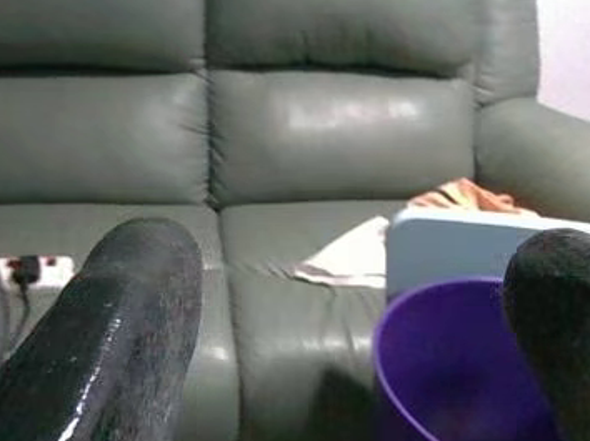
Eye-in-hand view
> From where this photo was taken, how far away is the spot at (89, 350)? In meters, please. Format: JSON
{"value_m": 0.065}
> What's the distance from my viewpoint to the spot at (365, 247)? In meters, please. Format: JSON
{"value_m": 1.056}
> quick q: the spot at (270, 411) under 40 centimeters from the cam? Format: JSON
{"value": false}
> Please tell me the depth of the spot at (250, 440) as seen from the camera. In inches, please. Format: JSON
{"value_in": 32.9}
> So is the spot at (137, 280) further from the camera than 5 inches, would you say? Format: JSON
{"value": false}
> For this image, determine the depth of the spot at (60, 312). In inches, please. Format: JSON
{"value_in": 2.8}
